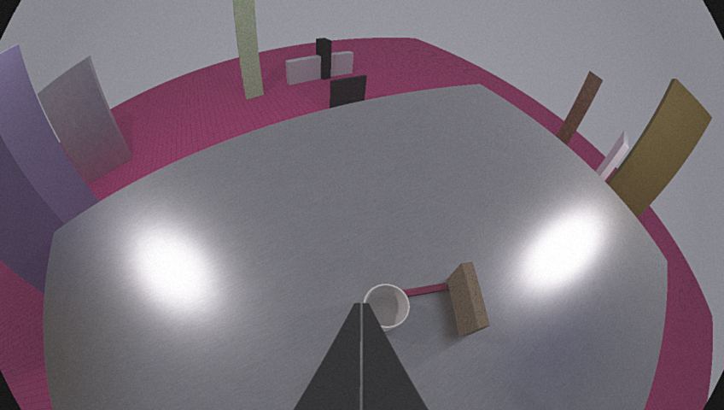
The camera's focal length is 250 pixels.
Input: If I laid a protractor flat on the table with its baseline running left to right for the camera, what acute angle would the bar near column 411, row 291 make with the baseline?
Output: about 8°
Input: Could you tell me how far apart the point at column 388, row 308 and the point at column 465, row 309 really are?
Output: about 0.105m
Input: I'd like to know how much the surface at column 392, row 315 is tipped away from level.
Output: about 0°
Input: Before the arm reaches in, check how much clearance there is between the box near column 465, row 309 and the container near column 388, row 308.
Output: about 0.078m
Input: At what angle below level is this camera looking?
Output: about 50°
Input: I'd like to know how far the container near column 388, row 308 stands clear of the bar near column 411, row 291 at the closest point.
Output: about 0.007m
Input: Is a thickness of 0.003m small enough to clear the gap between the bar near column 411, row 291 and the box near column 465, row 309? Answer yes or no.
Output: yes
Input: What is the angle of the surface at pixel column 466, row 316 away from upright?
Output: about 0°
